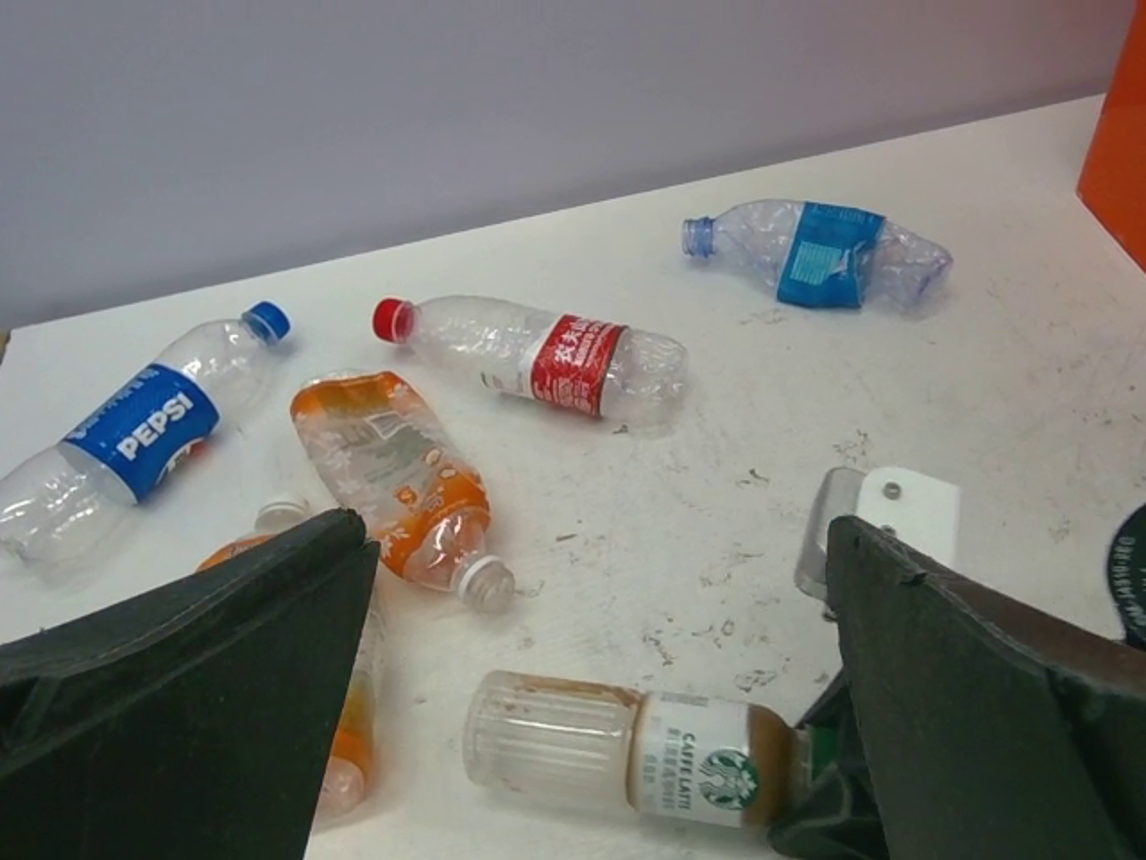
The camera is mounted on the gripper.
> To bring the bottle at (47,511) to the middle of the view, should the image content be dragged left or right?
Right
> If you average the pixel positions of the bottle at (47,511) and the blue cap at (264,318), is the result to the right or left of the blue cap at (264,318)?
Left
